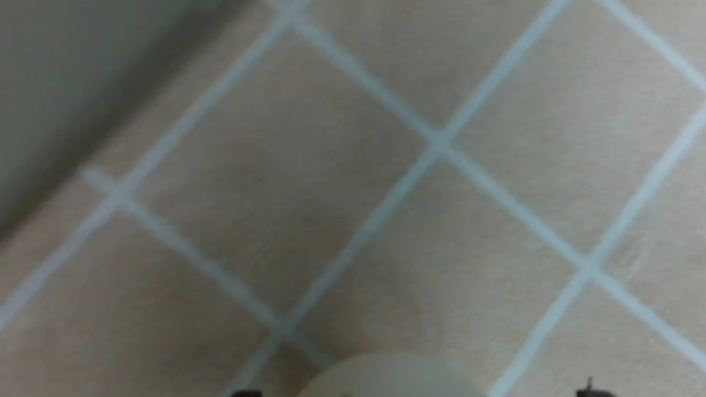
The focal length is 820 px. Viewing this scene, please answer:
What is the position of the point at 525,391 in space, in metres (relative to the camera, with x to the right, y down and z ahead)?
(0.032, 0.037, 0.152)

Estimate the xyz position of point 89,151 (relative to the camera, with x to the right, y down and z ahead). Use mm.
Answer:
(-48, -8, 154)

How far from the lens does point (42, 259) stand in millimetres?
148

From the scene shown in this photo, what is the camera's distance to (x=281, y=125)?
16.0 cm

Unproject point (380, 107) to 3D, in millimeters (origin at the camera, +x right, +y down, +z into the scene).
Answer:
(5, -18, 164)

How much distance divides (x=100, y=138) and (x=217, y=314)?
0.127 feet

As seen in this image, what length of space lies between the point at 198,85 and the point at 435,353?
0.07 m

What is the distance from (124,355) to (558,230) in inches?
3.35

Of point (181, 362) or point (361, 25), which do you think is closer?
point (181, 362)

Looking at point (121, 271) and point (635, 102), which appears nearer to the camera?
point (121, 271)

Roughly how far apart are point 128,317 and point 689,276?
108 mm

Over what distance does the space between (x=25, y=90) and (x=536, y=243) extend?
3.93 inches

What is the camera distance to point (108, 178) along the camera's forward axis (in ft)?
0.50

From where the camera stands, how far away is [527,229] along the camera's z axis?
0.16m

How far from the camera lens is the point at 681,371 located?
156 millimetres

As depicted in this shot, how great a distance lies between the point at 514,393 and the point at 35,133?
0.10 meters

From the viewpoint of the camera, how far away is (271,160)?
15.8 cm

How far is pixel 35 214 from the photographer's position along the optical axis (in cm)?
15.0

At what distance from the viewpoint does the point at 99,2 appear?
163mm

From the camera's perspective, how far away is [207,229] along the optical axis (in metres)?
0.15
